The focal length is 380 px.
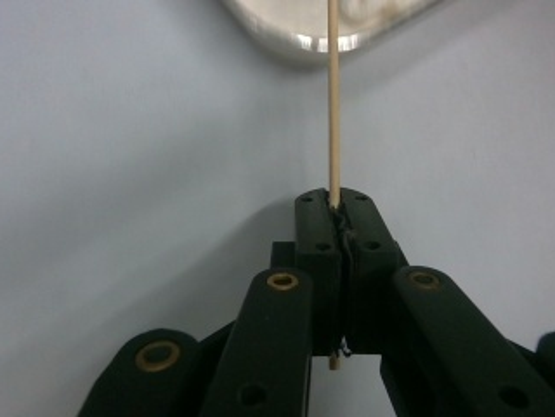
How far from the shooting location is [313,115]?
4.83 inches

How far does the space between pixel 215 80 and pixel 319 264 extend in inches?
3.00

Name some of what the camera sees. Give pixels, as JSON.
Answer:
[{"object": "thin wooden skewer", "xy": [332, 105]}, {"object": "tray", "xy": [309, 40]}]

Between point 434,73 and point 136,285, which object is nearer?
point 136,285

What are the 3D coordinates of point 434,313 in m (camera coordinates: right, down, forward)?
(0.027, 0.018, 0.063)

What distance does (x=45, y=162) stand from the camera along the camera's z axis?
11.1cm

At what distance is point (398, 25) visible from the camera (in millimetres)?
132

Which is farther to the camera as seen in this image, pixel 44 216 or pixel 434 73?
pixel 434 73

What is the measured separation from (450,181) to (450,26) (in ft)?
0.20

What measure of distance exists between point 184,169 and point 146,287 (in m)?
0.04

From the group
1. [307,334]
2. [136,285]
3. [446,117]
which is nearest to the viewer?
[307,334]

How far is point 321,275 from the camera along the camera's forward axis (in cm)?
7.7

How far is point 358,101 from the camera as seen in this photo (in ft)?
0.41

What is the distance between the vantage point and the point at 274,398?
0.158ft

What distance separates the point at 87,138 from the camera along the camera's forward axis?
0.11m

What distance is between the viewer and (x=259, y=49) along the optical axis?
128 millimetres

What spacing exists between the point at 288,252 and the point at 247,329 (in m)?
0.03

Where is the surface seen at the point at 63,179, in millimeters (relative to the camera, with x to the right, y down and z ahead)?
(-62, -8, 110)
